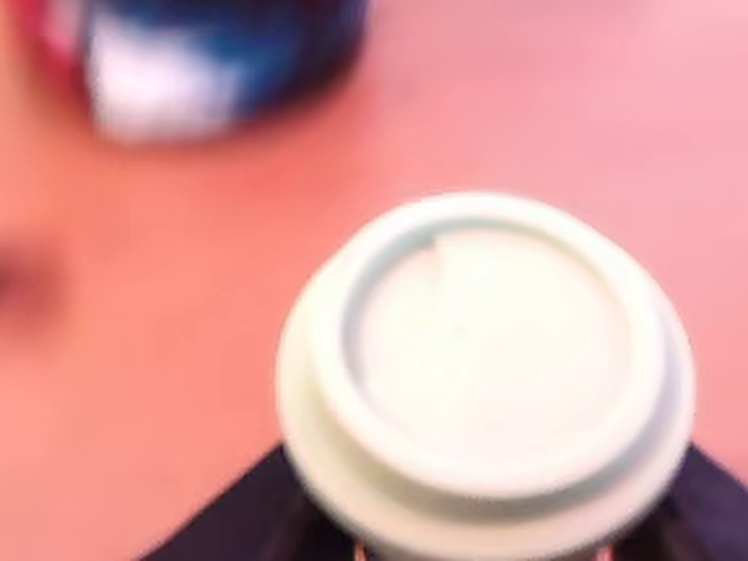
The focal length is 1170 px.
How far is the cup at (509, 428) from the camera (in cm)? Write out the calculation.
True span ≈ 3.4 cm
Edge pixels: (336, 255), (617, 536)
Span in pixels = sqrt((617 - 336)^2 + (536 - 255)^2) = 397 px
Depth = focal length * true span / span in pixels = 1170 * 3.4 / 397 = 10.0 cm
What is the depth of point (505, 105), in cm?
22.7
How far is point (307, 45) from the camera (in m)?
0.209
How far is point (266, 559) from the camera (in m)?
0.091
